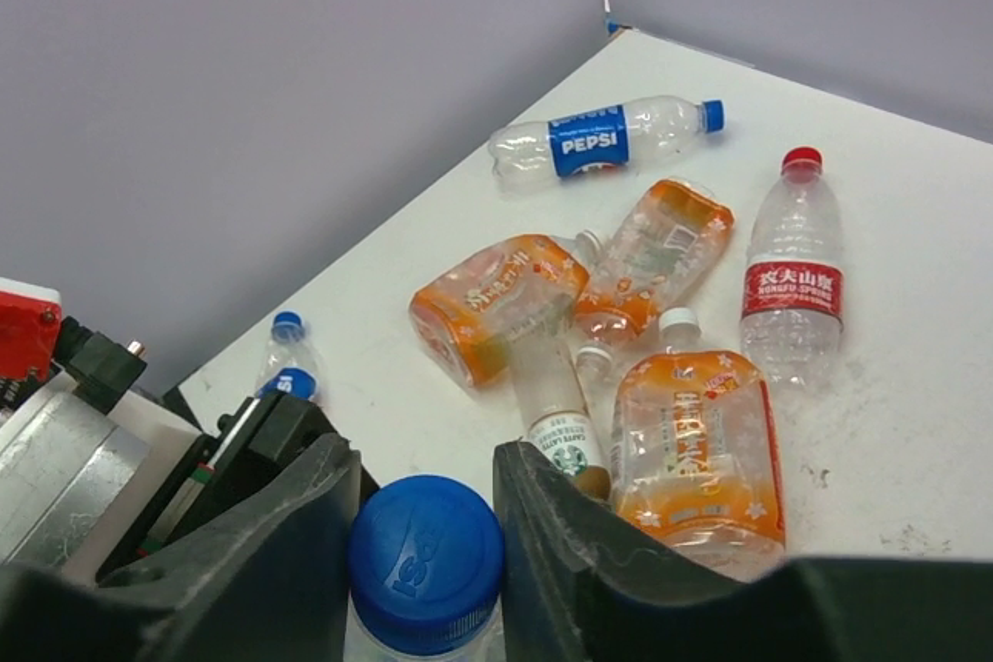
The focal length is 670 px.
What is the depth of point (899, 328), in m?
0.509
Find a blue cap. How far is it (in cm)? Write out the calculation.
Pixel: (427, 534)
Edges: (425, 476), (425, 655)
Size in pixels = 655 - 476 = 179 px
True size: about 3.0 cm
Distance from the camera = focal length * true size / size in pixels = 670 * 3.0 / 179 = 11.2 cm
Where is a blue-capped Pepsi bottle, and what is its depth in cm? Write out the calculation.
Pixel: (291, 365)
Edges: (267, 353), (318, 359)
Size in pixels = sqrt((318 - 267)^2 + (359 - 353)^2) = 51 px
True size: about 5.3 cm
Distance from the camera = focal length * true size / size in pixels = 670 * 5.3 / 51 = 69.6 cm
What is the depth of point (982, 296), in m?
0.502
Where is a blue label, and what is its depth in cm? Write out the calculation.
Pixel: (590, 134)
Edges: (552, 149), (626, 133)
Size in pixels = sqrt((626 - 552)^2 + (149 - 133)^2) = 76 px
True size: about 7.4 cm
Distance from the camera = focal length * true size / size in pixels = 670 * 7.4 / 76 = 65.2 cm
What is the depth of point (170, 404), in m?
0.735
